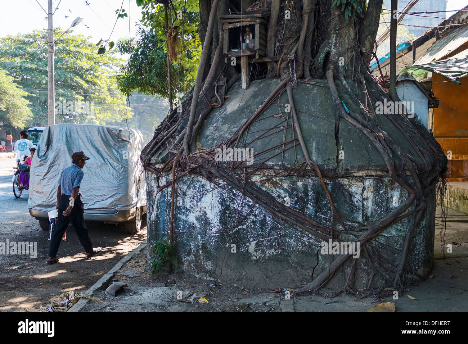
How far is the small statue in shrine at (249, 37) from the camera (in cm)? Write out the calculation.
Edge pixels: (247, 25), (253, 48)
True size ≈ 33.4 cm
Size in pixels = √((253 - 247)² + (48 - 25)²) = 24 px
Focal length ≈ 390 px
Depth = focal length × true size / size in pixels = 390 × 33.4 / 24 = 542.8 cm
